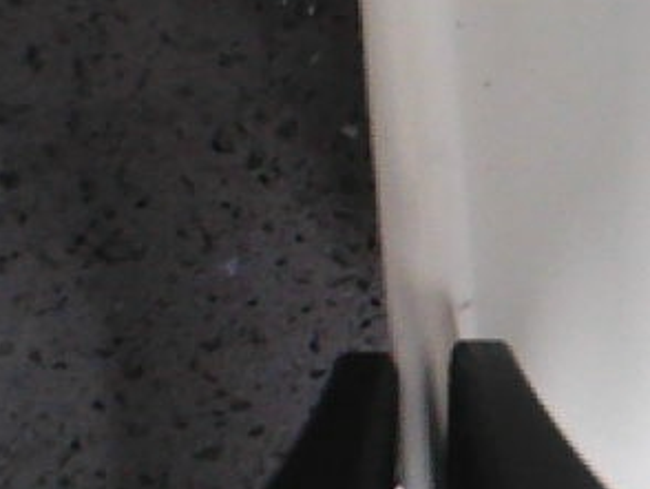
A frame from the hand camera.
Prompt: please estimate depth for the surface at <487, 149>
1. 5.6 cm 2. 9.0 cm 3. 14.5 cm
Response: 3

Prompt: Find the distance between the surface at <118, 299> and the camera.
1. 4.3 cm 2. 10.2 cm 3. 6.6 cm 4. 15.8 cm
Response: 4

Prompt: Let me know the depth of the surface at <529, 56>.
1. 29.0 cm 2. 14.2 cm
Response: 2

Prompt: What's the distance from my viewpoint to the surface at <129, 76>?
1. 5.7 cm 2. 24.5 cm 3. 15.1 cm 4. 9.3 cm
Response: 3

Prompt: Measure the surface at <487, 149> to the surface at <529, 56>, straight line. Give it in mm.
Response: 14 mm

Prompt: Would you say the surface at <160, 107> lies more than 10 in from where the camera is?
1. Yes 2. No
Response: 2

